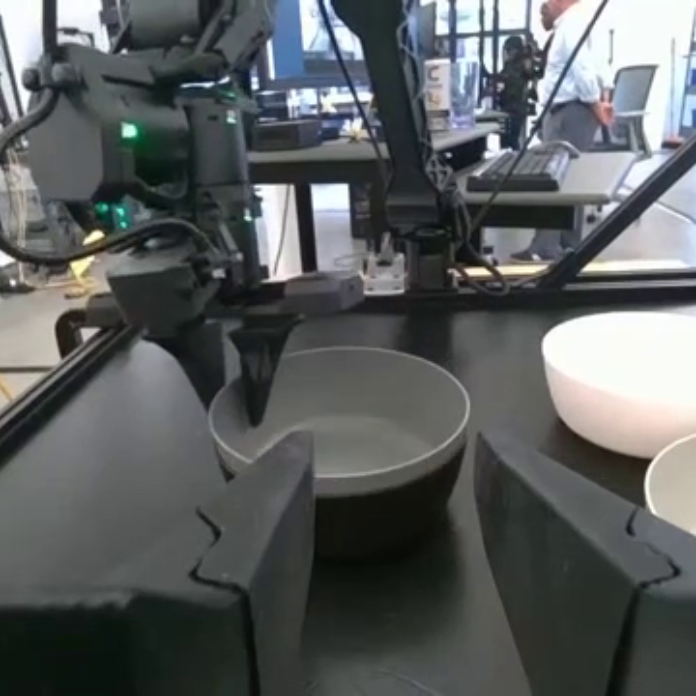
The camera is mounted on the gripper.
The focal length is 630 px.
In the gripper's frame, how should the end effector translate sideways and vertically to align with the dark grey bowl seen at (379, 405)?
Right 18 millimetres / down 133 millimetres

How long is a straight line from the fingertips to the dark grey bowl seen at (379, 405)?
About 343 millimetres

